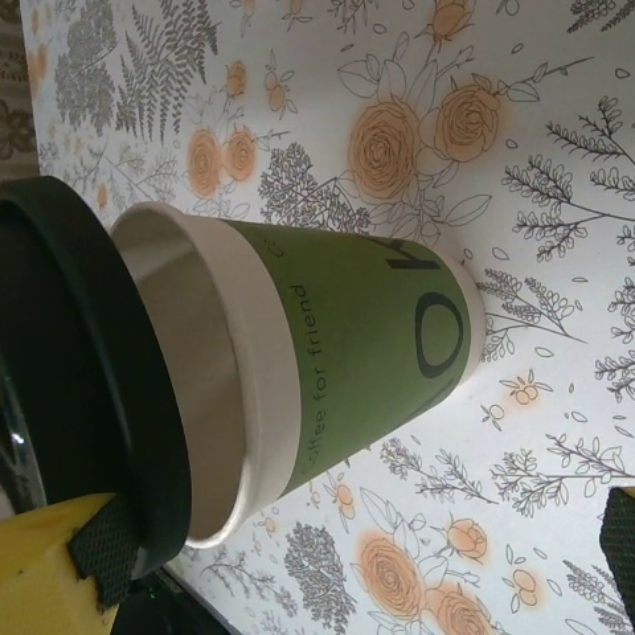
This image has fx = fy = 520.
Where does the cup at column 310, row 340 sit, left or right, with respect to the gripper? Answer: left
Wrist camera view: which way, up or down, to aim the gripper at the cup at column 310, row 340? Answer: up
The cup at column 310, row 340: still ahead of the fingertips after they advance 2 centimeters in the direction they face? Write 1 for yes and 0 for no. Answer: 1
